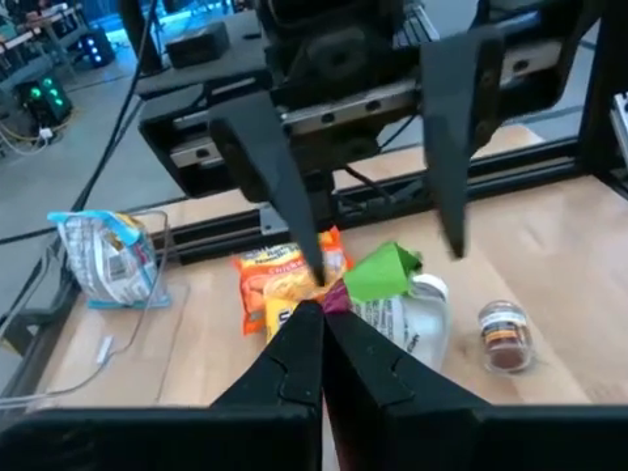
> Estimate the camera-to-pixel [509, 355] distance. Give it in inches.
14.5
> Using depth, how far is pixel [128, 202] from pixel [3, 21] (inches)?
125.6
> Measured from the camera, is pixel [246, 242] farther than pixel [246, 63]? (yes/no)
no
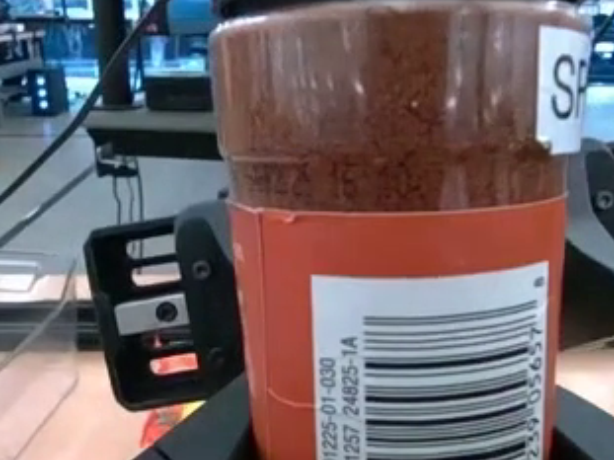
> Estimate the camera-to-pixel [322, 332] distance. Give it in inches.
2.6
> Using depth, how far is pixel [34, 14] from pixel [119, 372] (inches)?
233.4
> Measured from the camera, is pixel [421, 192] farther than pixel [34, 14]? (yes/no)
no
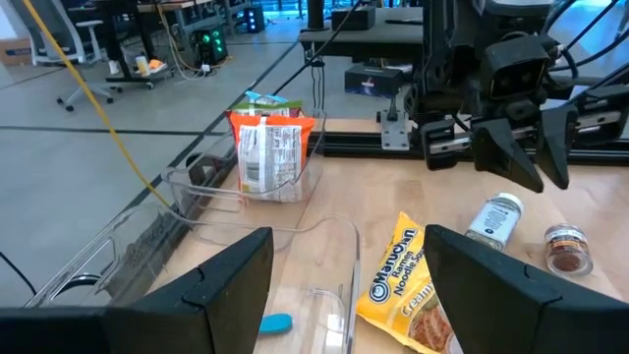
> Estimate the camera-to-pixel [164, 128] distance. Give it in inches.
111.7
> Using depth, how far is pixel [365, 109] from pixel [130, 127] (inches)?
85.3
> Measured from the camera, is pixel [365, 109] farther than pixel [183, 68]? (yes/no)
no
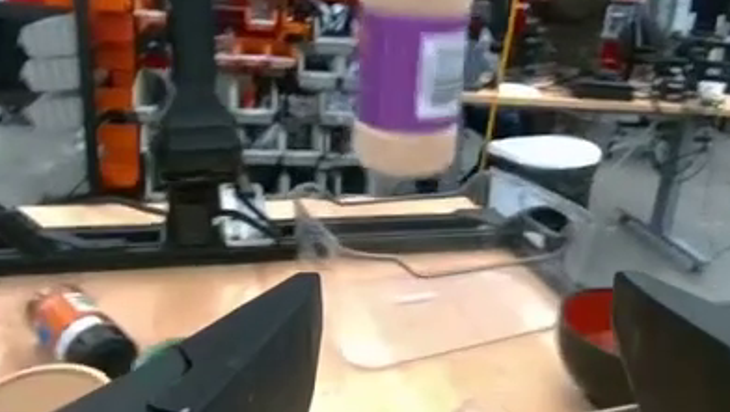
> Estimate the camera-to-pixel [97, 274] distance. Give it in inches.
23.8
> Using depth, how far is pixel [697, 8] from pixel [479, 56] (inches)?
140.9
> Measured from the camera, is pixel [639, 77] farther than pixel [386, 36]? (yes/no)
yes
